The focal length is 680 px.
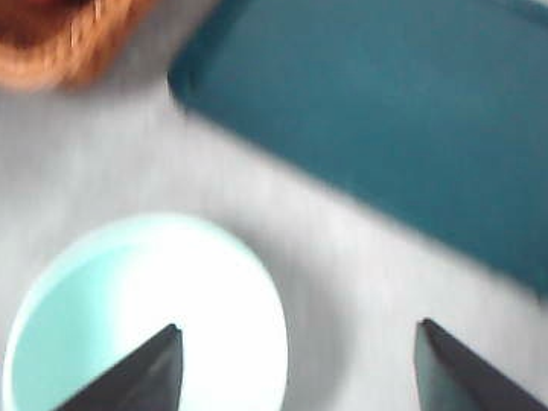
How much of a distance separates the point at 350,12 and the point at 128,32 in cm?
13.3

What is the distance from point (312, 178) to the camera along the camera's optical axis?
1.203 ft

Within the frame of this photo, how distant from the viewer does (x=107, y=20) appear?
1.145ft

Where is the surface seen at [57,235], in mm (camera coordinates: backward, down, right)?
(-377, 16, -117)

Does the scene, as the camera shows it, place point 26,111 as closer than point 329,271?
No

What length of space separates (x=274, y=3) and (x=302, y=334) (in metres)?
0.199

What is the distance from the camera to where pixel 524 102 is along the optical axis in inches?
14.52

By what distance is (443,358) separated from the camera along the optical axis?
0.105 m

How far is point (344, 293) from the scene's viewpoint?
34.7 centimetres

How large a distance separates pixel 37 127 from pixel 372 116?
0.635 feet

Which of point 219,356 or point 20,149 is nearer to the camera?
point 219,356

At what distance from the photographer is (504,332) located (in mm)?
331

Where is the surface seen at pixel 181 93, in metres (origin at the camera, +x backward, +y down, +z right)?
(-0.395, -0.065, -0.053)

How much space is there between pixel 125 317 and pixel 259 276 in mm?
76

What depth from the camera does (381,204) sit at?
356 mm

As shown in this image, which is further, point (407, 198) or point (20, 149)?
point (20, 149)

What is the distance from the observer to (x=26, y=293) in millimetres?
368

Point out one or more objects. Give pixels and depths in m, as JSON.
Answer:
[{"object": "dark tray", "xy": [437, 98], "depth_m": 0.376}, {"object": "teal bowl", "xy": [203, 341], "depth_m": 0.347}]
